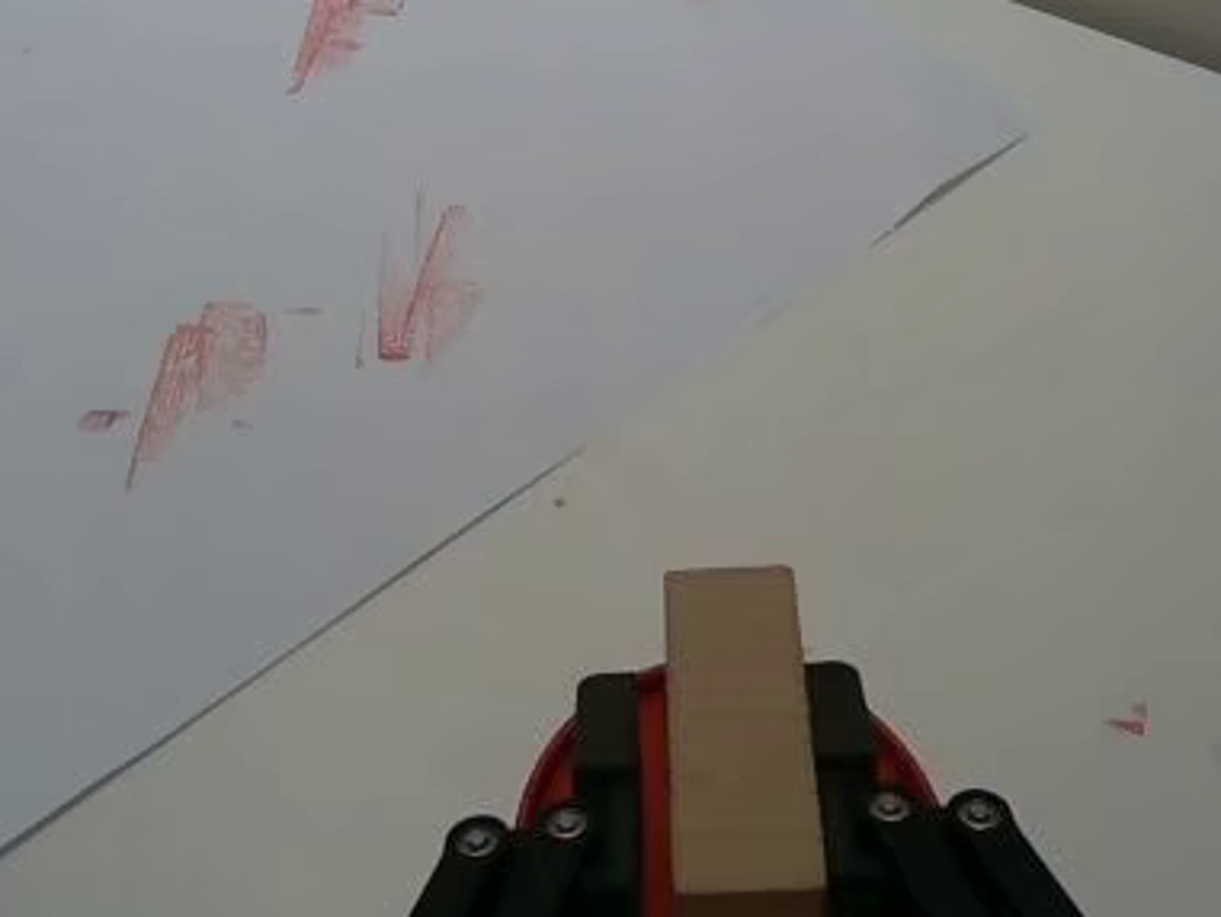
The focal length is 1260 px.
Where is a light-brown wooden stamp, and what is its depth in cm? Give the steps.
Position in the image: (738, 758)
Opposite edges: (671, 770), (812, 761)
Size in the image = √((812 - 671)² + (770 - 761)²) = 141 px
Physical size ≈ 1.7 cm
Distance = focal length · physical size / size in the image = 1260 · 1.7 / 141 = 15.2 cm
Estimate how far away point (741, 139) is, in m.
0.322
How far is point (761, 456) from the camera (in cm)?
25.7
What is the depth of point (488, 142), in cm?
30.8
